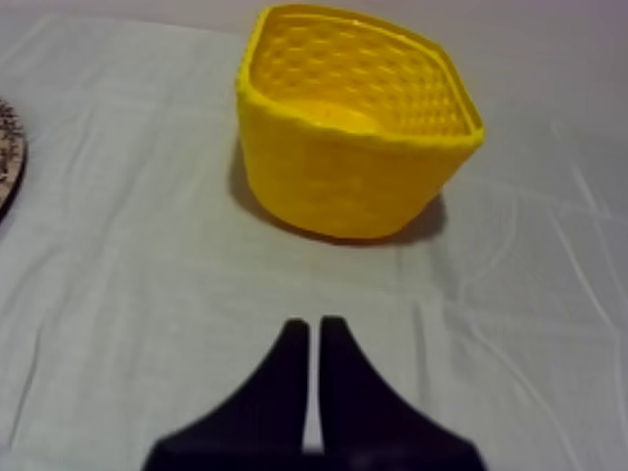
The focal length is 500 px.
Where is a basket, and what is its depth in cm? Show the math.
Position in the image: (357, 149)
Edge pixels: (237, 89), (460, 164)
Size in the image = √((460 - 237)² + (164 - 89)²) = 235 px
True size ≈ 15.6 cm
Depth = focal length · true size / size in the image = 500 · 15.6 / 235 = 33.2 cm
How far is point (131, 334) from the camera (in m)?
0.28
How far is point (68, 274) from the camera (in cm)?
29.8
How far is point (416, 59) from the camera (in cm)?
45.6
